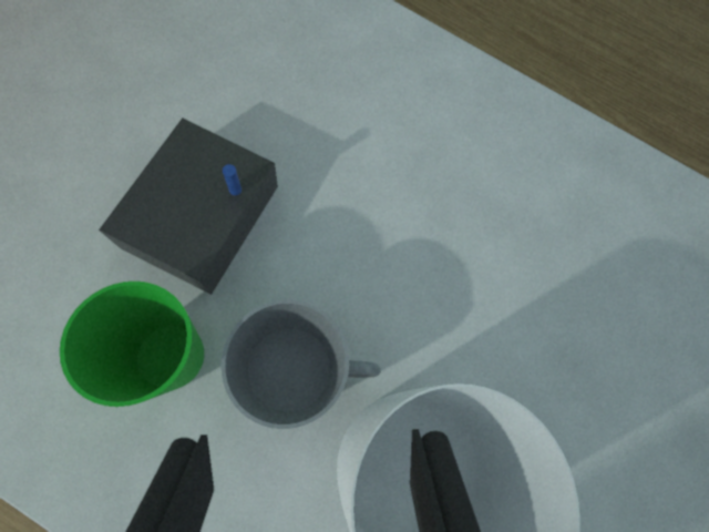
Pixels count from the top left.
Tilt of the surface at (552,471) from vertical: 0 degrees
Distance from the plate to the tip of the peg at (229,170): 3.4 cm
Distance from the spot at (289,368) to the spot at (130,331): 13.1 cm
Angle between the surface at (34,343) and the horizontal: 0 degrees
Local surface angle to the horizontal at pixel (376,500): 0 degrees
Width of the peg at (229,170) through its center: 1.0 cm
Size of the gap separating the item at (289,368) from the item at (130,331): 2.0 cm
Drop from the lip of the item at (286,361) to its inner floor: 7.0 cm
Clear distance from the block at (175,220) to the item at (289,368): 5.5 cm
